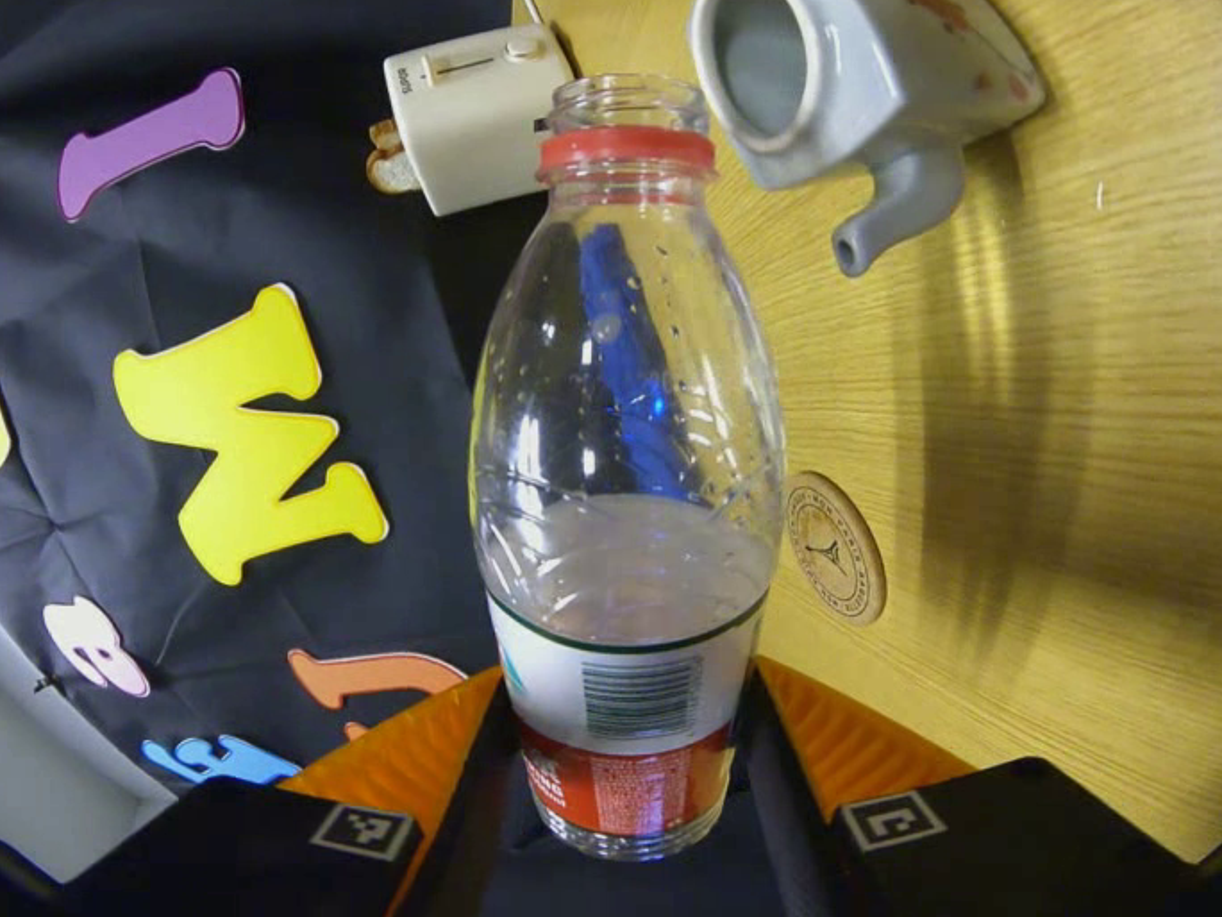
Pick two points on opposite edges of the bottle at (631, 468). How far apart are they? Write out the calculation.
True size: about 5.6 cm
Endpoints: (470, 468), (783, 468)
Size in pixels = 783 - 470 = 313 px
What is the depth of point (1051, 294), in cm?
13.2
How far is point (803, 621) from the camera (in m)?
0.421
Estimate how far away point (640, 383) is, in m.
0.088
